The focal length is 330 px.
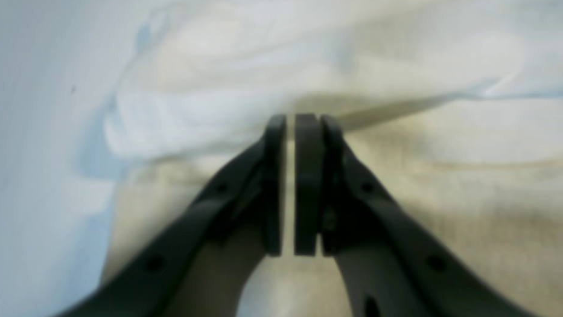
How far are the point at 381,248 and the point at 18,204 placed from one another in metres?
0.172

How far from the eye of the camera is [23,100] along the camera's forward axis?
0.614 feet

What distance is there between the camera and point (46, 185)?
6.43 inches

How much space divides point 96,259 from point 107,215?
0.019 meters

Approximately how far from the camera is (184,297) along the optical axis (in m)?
0.061

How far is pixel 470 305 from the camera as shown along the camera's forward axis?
0.052 metres

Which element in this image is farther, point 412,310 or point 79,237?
point 79,237

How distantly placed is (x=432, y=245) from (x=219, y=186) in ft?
0.177

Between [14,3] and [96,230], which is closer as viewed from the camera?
[96,230]

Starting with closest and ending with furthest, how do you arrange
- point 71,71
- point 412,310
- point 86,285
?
point 412,310 < point 86,285 < point 71,71

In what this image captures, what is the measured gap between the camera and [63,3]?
22.0 centimetres

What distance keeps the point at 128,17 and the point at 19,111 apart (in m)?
0.081

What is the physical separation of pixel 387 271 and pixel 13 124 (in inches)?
8.00

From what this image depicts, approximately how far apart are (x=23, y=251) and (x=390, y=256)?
163 millimetres

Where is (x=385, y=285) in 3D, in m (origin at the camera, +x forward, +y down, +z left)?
(0.070, 0.027, -0.023)

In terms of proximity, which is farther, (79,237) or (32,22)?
(32,22)

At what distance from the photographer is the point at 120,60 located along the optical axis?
19.1cm

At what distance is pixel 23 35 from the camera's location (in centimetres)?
21.1

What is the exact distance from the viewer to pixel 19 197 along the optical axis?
0.531ft

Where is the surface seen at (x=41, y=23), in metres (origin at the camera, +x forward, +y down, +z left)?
(0.214, -0.086, 0.152)

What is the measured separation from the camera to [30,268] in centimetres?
14.9

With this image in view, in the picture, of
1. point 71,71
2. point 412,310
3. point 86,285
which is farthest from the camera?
point 71,71

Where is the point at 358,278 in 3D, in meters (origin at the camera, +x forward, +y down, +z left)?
(0.086, 0.032, -0.021)
